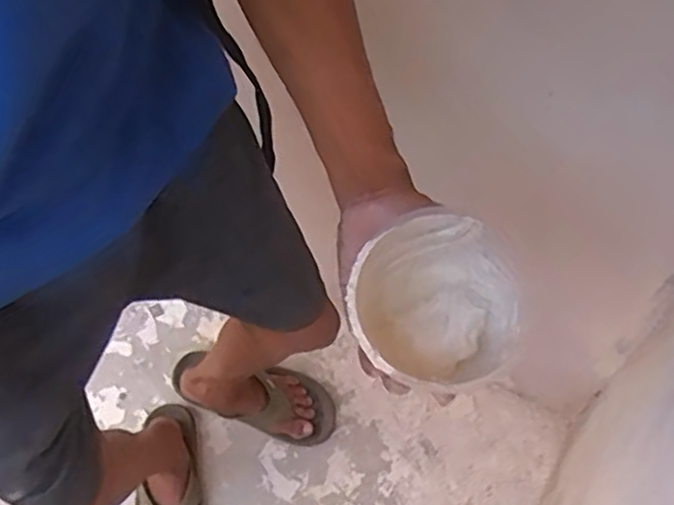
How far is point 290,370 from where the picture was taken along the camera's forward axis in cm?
119.7

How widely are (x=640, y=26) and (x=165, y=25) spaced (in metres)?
0.40

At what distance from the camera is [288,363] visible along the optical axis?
1.21 meters

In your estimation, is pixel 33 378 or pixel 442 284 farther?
pixel 33 378

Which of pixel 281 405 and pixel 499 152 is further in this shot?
pixel 281 405

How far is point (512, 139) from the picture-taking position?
809mm

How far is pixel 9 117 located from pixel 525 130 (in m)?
0.58

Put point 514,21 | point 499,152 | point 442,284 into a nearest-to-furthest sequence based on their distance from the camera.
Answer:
point 442,284 → point 514,21 → point 499,152

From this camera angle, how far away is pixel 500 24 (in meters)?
0.74

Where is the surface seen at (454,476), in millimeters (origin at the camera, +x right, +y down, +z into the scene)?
(190, 362, 1138)

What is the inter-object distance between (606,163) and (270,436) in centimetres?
70.3

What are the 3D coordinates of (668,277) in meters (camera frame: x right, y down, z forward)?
(0.348, 0.026, 0.740)

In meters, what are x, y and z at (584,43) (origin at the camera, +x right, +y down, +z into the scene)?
(0.237, -0.200, 0.674)

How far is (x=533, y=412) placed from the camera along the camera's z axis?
116.8 cm

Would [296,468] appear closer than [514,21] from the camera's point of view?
No

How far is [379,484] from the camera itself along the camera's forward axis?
1134 millimetres

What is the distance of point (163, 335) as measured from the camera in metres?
1.26

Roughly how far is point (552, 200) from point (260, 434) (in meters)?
0.63

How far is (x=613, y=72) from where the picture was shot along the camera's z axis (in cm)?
66.8

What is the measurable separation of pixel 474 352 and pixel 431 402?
761 mm

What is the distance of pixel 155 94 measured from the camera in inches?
19.70

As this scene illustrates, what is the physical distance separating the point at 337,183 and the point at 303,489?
0.77 meters

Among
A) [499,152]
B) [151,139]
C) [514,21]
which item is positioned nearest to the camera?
[151,139]
